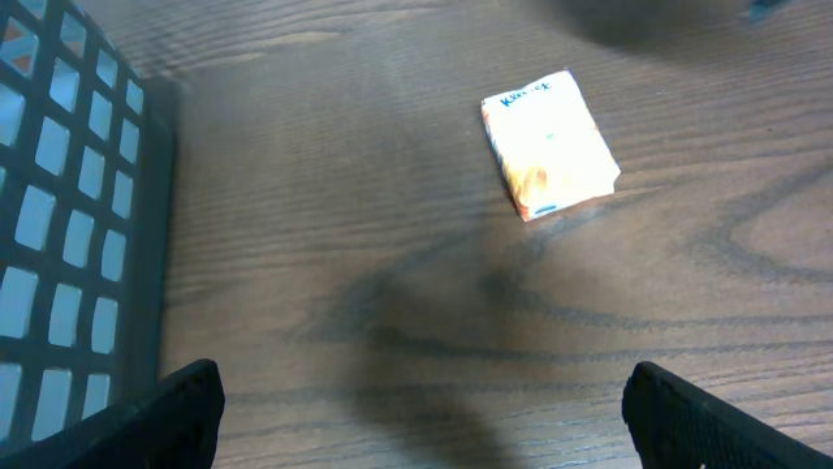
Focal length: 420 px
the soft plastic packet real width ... 5.4 centimeters.
